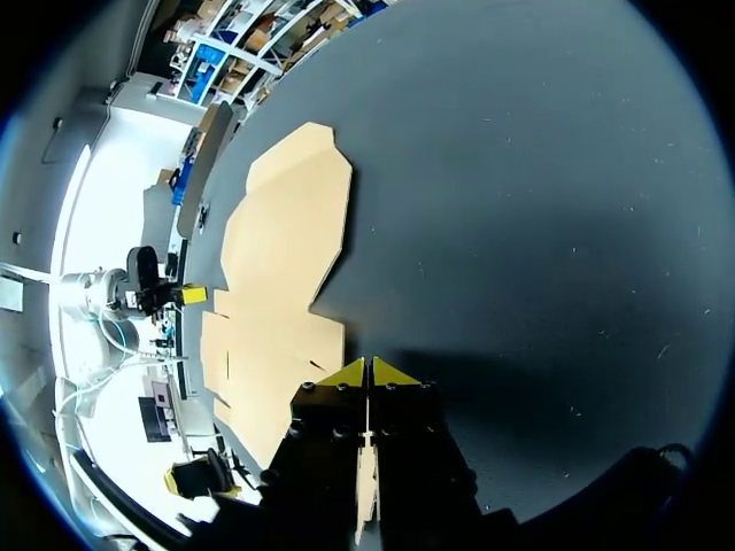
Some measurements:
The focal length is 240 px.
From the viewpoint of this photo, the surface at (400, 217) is 13.3 cm away.
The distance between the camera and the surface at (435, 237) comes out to 11.8 cm.
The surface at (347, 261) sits 15.5 cm from the camera.
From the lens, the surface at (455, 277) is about 10.9 cm away.
